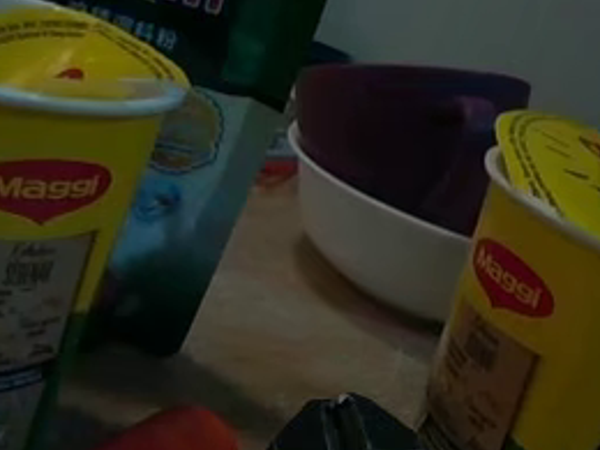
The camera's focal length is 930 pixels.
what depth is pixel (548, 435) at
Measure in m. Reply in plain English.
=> 0.206 m or so.
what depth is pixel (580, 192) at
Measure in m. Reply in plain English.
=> 0.208 m or so.
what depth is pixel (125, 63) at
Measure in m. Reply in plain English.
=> 0.213 m or so.
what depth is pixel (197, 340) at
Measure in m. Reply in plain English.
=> 0.313 m or so.
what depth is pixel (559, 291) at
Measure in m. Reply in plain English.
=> 0.197 m or so.
